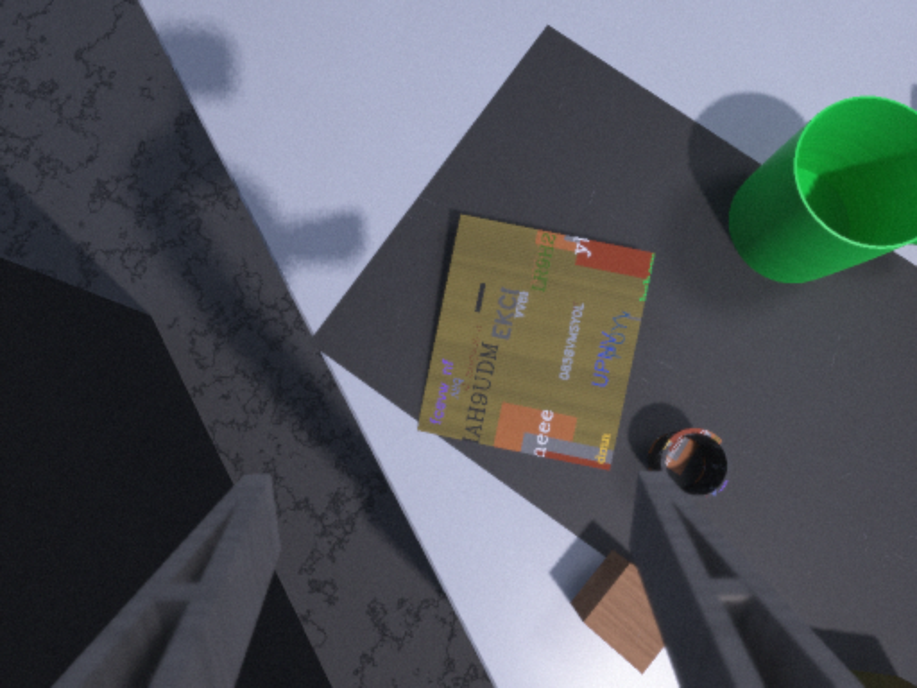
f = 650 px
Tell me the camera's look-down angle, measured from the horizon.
about 82°
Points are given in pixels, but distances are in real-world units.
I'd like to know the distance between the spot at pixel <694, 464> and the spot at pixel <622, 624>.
about 102 mm
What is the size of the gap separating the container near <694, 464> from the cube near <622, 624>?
about 45 mm
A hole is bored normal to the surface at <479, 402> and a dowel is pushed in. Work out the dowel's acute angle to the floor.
about 81°
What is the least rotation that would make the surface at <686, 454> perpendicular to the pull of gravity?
about 1°
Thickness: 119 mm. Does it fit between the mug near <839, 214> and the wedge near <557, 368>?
nope
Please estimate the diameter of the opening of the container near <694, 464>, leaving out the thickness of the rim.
about 34 mm
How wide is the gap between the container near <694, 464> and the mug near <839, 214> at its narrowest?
about 106 mm
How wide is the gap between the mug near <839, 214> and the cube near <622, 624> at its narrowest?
about 189 mm
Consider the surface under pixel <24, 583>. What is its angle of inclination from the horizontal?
about 90°
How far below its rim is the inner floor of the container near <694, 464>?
about 29 mm
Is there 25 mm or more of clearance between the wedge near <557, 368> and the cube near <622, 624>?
yep
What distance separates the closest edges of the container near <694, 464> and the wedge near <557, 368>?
about 21 mm
